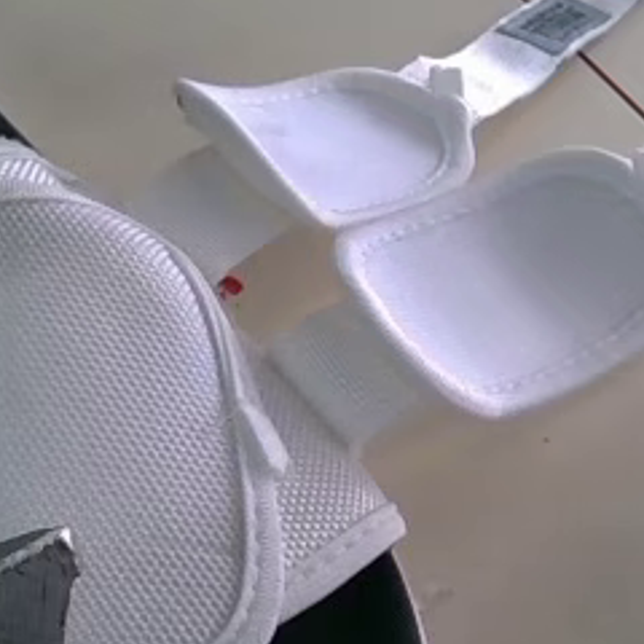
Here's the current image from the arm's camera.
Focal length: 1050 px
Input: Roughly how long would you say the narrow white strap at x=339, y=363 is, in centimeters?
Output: 2.6 cm
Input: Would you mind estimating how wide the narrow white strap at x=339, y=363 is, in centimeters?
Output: 1.7 cm
